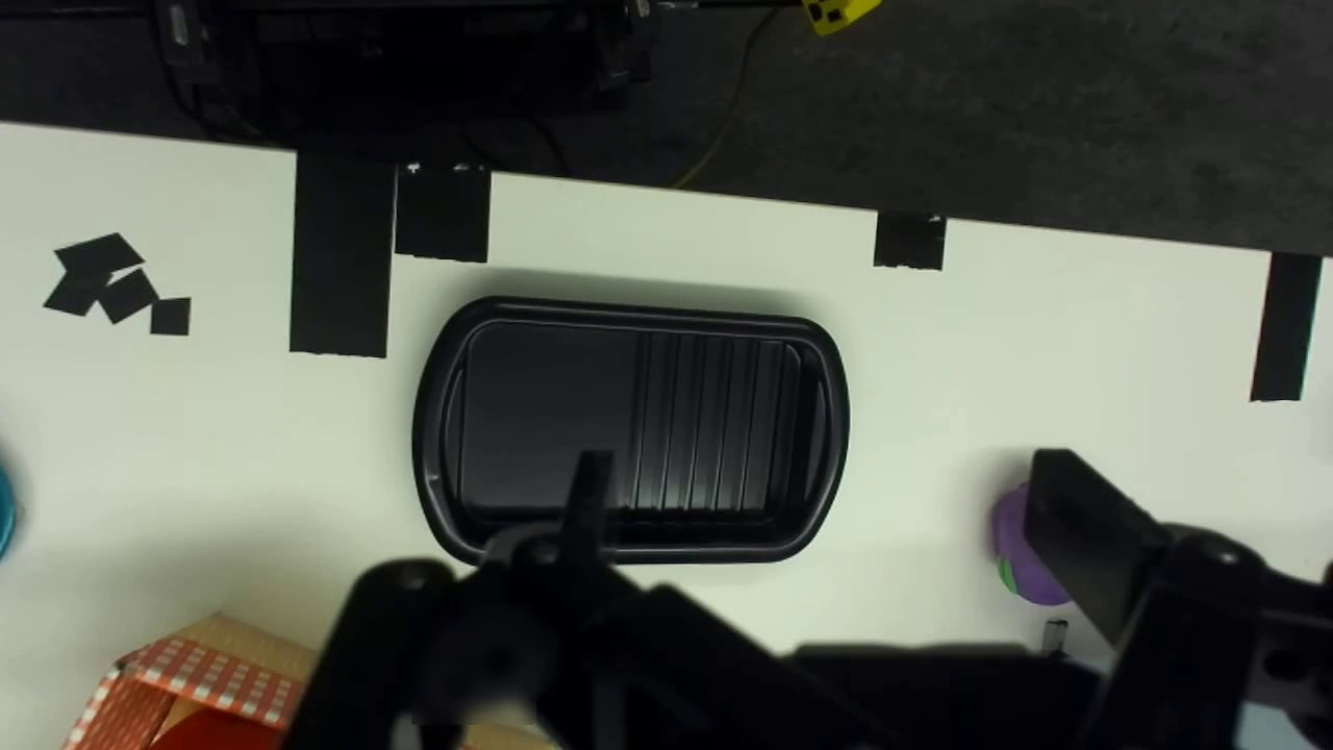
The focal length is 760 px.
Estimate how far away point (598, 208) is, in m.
0.442
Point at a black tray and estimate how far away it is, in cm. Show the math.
Position in the image: (696, 392)
Endpoints: (413, 430), (848, 430)
Size in pixels = 848 − 413 = 435 px
Actual size ≈ 25.6 cm
Distance from the camera = focal length × actual size / size in pixels = 760 × 25.6 / 435 = 44.7 cm
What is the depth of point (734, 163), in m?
1.238
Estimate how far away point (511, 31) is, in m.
1.102
